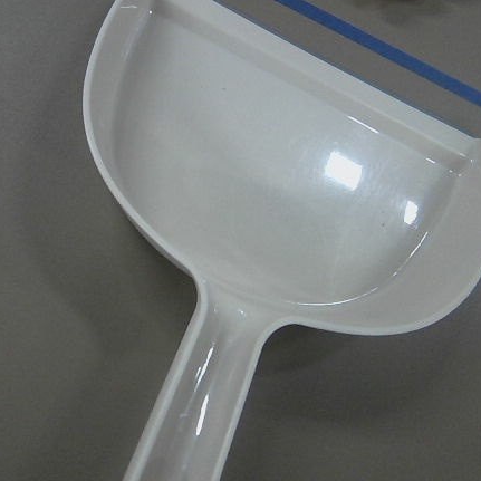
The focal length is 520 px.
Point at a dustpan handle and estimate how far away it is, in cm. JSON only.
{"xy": [188, 433], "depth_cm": 19.6}
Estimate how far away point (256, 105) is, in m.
0.303
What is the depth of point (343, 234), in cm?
29.5
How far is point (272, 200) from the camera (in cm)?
29.2
